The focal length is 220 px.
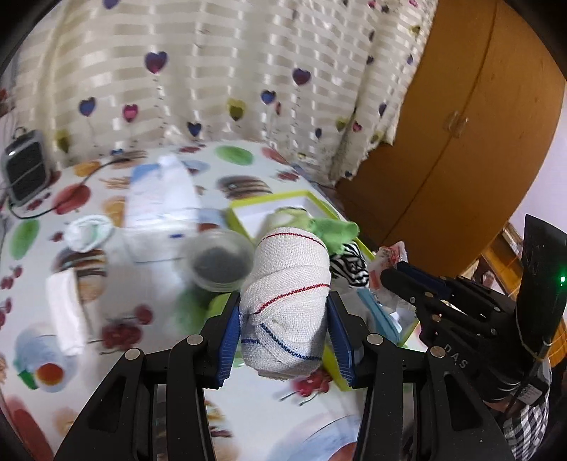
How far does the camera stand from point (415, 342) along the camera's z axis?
0.817ft

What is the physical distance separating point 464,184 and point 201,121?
963 mm

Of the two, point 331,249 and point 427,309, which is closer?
point 427,309

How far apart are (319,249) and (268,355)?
6.2cm

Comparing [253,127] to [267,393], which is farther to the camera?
[253,127]

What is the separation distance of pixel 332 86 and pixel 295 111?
0.176m

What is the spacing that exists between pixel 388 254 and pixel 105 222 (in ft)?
1.043

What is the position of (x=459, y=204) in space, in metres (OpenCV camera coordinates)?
(0.719, -0.148, 0.667)

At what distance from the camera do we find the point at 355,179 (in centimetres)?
104.4

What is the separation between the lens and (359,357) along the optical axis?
0.069 metres

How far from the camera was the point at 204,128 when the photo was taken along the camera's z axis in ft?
1.743

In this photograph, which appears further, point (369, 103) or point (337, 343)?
point (369, 103)

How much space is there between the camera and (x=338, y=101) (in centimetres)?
70.7

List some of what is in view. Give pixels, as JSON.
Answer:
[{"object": "brown wooden wardrobe", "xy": [457, 117]}, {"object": "small grey fan heater", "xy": [27, 172]}]

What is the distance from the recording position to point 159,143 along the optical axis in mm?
493

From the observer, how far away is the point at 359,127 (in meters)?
0.802

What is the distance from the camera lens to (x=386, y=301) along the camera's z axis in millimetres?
163

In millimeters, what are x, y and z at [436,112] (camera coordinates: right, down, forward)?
(635, -532, 619)
